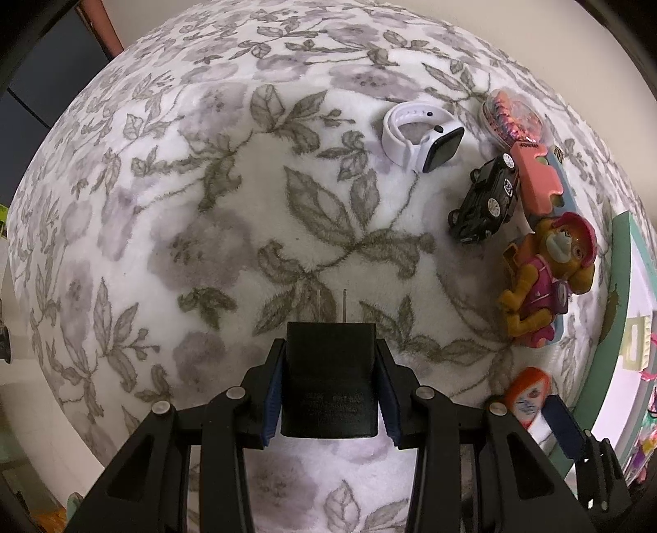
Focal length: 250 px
[request] The spot at pixel (x=517, y=141) or the spot at pixel (x=370, y=87), which one's closer?
A: the spot at pixel (x=517, y=141)
B: the spot at pixel (x=370, y=87)
[reply] A
[request] Compute the norm of the vector from the spot at pixel (x=517, y=141) to the spot at pixel (x=211, y=310).
A: 24 centimetres
B: 82 centimetres
C: 44 centimetres
D: 154 centimetres
[reply] A
[request] I'd like to know the distance between the spot at pixel (x=370, y=87) and the spot at pixel (x=302, y=175).
A: 42 centimetres
B: 21 centimetres
C: 84 centimetres
D: 11 centimetres
[reply] D
[request] What depth would a depth sensor at the camera report for the spot at pixel (x=302, y=175)?
A: 25 centimetres
B: 43 centimetres
C: 8 centimetres
D: 14 centimetres
[reply] D
[request] the spot at pixel (x=147, y=220) further than 7 centimetres from cam
A: No
B: Yes
[reply] B
[request] With the spot at pixel (x=211, y=310) as zero, what's the depth of the spot at pixel (x=267, y=113)? Roughly is fine.
[reply] 2 centimetres
[request] What distance is there between the spot at pixel (x=147, y=220) and the spot at pixel (x=256, y=176)?
A: 4 centimetres
B: 2 centimetres
C: 8 centimetres
[reply] C
[request] How far away does the spot at pixel (x=256, y=176) sit from the point where this was shot?
A: 5 centimetres
B: 7 centimetres
C: 14 centimetres
D: 10 centimetres
[reply] C
